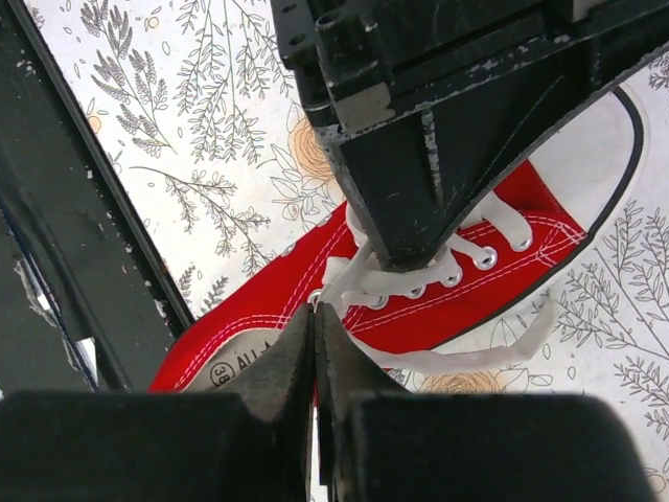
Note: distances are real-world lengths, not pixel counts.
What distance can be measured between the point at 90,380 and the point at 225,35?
211 mm

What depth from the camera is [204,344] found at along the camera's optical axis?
7.57 inches

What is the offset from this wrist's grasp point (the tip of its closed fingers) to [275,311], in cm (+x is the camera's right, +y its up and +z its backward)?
(-1.8, -0.4, -3.4)

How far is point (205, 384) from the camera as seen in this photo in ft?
0.622

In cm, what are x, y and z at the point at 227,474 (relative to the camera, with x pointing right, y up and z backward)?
(-0.8, -1.6, -3.1)

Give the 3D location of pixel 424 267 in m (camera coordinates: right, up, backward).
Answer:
(0.035, -0.006, -0.179)

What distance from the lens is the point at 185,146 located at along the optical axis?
24.8 cm

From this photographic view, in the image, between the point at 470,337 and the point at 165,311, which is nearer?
the point at 470,337

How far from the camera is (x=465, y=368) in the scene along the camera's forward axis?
228mm

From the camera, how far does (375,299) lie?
0.607ft

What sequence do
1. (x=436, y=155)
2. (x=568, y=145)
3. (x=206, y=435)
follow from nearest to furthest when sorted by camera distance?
(x=206, y=435), (x=436, y=155), (x=568, y=145)

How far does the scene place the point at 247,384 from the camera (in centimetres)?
8.0

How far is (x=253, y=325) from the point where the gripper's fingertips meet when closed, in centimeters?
4.5

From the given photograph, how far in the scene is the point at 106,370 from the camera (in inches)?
10.18

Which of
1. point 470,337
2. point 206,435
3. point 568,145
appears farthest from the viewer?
point 470,337

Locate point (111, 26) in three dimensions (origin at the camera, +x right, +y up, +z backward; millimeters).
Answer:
(-127, 127, -251)

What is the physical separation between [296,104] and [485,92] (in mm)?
145

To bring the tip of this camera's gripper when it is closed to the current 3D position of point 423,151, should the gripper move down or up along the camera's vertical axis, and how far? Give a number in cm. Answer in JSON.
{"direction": "up", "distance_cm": 4.5}

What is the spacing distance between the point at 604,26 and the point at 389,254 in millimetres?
89

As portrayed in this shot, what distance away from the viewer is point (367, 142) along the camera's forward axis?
10.8cm

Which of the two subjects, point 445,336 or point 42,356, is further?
point 42,356

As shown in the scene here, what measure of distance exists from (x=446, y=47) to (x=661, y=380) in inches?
8.47

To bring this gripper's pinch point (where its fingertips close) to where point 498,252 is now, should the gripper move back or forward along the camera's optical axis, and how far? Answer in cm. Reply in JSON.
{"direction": "forward", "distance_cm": 3.7}

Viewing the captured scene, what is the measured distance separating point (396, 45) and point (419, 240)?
8.1 centimetres

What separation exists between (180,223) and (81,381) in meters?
0.112

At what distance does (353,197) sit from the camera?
12.2cm

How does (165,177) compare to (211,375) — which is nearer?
(211,375)
